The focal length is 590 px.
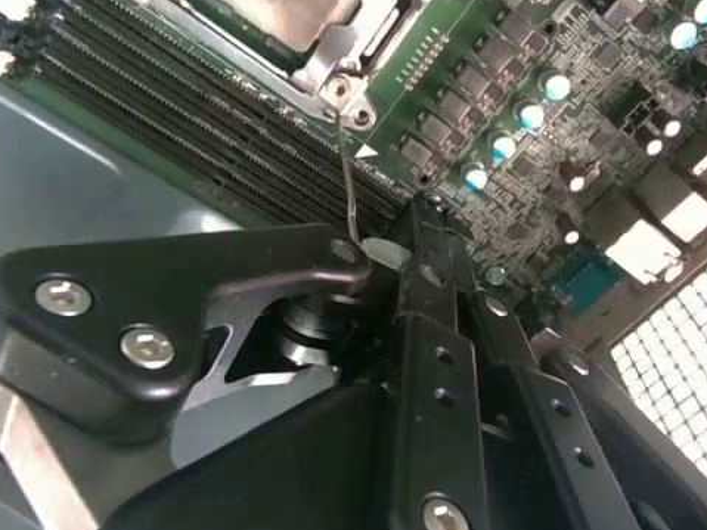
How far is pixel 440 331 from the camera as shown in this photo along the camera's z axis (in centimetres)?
9.6

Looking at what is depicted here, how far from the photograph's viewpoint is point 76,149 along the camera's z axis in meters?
0.21

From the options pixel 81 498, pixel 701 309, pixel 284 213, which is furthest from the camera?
pixel 284 213

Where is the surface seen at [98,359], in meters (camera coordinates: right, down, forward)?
(-0.028, 0.010, 0.066)

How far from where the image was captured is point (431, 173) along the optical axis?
0.21m

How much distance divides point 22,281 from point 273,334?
0.149ft

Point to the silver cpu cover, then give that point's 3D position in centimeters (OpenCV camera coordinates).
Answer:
(362, 47), at (0.3, -7.0, 18.8)

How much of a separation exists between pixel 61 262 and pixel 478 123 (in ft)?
0.52

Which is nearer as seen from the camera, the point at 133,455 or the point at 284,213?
the point at 133,455

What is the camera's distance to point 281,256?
10.0cm

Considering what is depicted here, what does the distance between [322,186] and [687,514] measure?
6.39 inches

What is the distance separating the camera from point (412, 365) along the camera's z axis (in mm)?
85

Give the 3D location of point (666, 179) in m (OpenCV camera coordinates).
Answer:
(0.110, -0.030, 0.198)

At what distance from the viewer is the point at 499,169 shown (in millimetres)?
213

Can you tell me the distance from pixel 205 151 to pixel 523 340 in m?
0.14

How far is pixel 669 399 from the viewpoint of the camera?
176mm

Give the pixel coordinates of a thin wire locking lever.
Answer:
(347, 166)

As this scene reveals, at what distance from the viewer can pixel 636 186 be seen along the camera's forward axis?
8.27 inches
